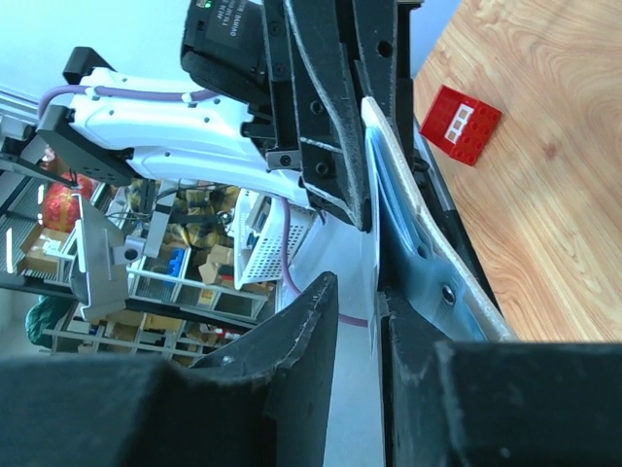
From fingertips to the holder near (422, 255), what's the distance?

Approximately 2.7 cm

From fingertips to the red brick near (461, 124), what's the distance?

Approximately 33.3 cm

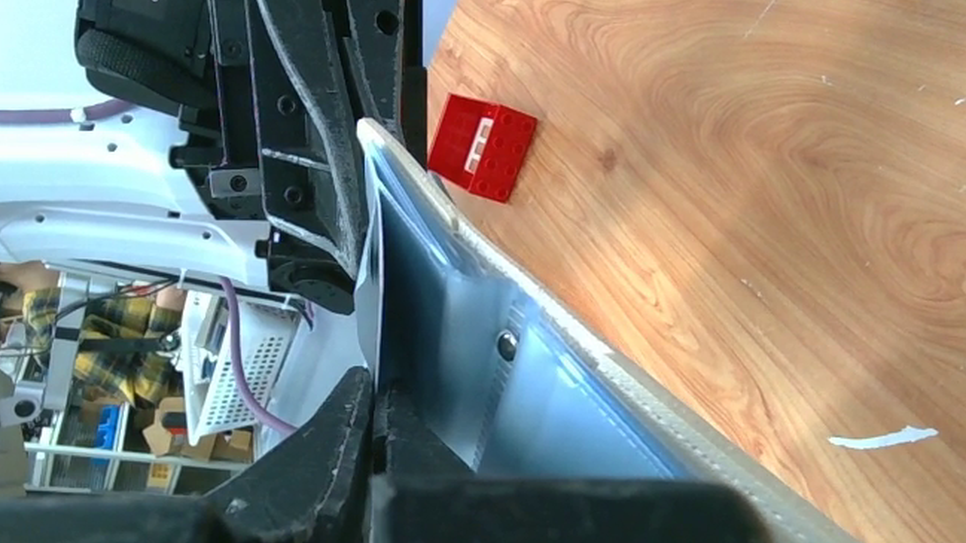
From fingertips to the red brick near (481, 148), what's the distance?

Approximately 34.0 cm

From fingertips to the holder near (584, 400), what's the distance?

Approximately 6.2 cm

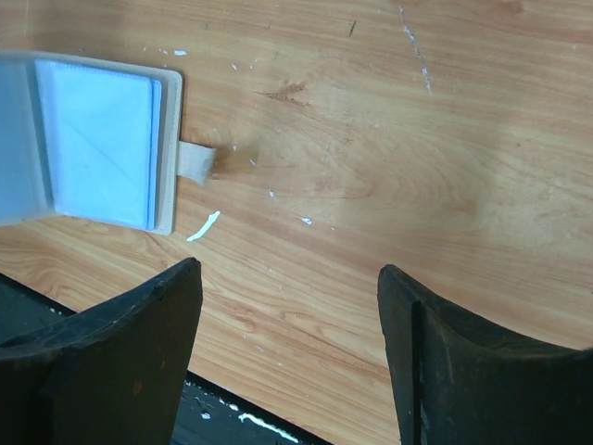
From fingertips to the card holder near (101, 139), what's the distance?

Approximately 17.0 cm

